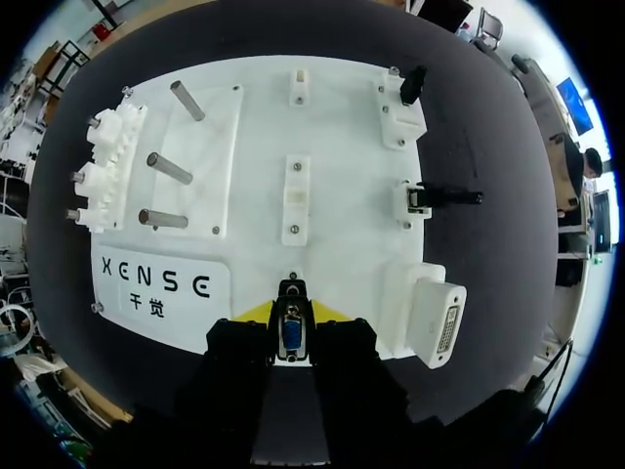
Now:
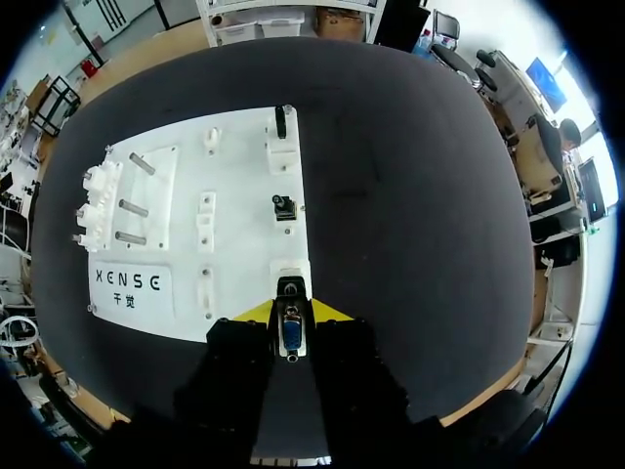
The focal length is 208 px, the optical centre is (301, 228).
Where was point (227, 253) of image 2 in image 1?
[325, 249]
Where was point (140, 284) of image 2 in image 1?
[174, 286]
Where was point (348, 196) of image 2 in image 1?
[455, 190]
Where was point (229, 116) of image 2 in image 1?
[316, 62]
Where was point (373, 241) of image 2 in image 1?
[471, 244]
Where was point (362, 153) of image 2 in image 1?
[464, 144]
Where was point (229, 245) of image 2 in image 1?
[330, 238]
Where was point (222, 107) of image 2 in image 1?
[300, 52]
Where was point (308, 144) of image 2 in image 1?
hidden
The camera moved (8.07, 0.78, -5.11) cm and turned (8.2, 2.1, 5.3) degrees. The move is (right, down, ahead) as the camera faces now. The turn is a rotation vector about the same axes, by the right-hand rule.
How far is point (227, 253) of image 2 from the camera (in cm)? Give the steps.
Match in image 1: (325, 249)
Lens distortion: small
Without the rotation = (325, 249) rotated by (-8.2, -2.1, -5.3) degrees = (321, 278)
Disparity in x = 321 - 227 = 94 px
Pixels from centre = 321 - 301 = 20 px
Depth = (focal length · move right - pixels from centre · move ahead) / disparity = (208 · 8.07 - 20 · (-5.11)) / 94 = (1678.56 - (-102.2)) / 94 = 1780.76 / 94 = 18.9 cm
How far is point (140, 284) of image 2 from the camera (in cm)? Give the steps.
Match in image 1: (174, 286)
Lens distortion: too large to triangulate
Estimated depth ≈ 16.5 cm
